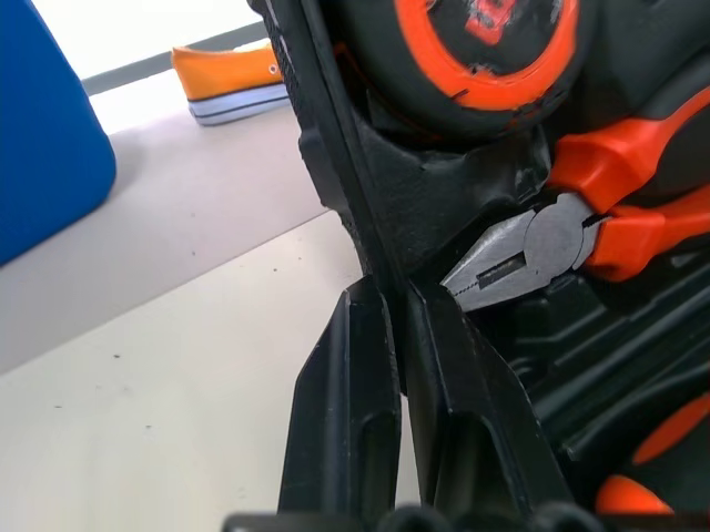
measured distance the surface at x=365, y=75 to the surface at x=662, y=471 (mm): 111
measured depth of the surface at x=140, y=276 (mm): 253
the surface at x=365, y=75 depth estimate (mm): 85
farther object (the surface at x=439, y=428 | the surface at x=560, y=152): surface at x=560, y=152
the surface at x=483, y=226 camera range (mm): 109
measured depth of the surface at x=525, y=321 (mm): 123
the surface at x=662, y=471 distance from viewpoint (mm): 101
Euclidean the surface at x=560, y=152–the surface at x=525, y=321 (mm): 48
